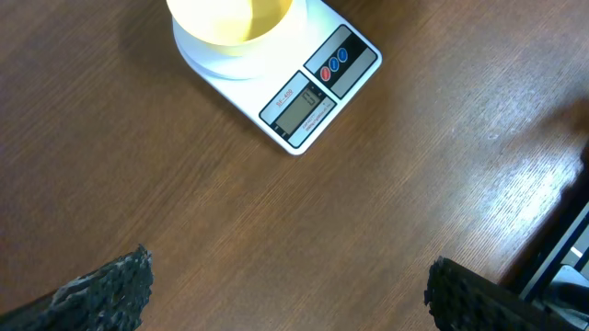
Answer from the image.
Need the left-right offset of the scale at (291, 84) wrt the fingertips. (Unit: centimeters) left by 0.3
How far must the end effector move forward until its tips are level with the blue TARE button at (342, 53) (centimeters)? 27.7
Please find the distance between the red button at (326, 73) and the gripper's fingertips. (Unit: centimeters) 26.7
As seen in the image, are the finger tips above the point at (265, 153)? no
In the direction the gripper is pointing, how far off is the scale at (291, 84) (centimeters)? 25.4
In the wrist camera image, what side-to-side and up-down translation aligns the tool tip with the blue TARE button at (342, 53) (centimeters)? right by 5.3, then up by 3.9
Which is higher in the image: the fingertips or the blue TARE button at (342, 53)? the blue TARE button at (342, 53)
